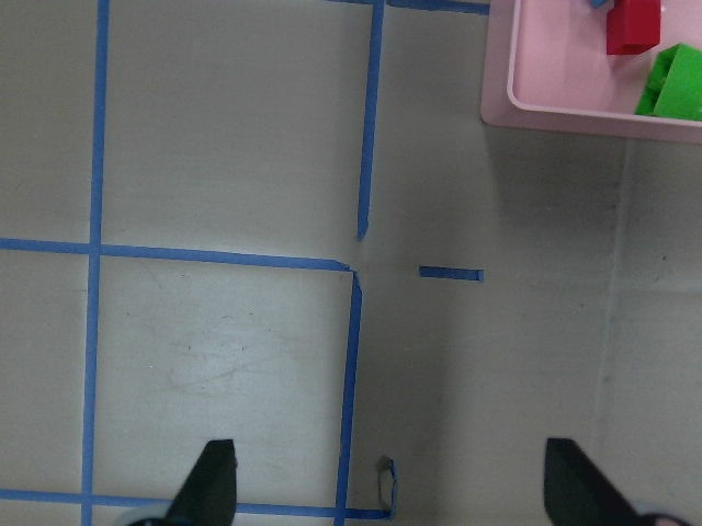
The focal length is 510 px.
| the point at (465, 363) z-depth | 19.0 inches |
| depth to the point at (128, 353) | 18.6 inches |
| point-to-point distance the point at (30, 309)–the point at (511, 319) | 17.6 inches |
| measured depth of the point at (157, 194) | 18.1 inches |
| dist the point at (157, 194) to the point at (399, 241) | 8.8 inches |
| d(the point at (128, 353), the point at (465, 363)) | 12.4 inches |
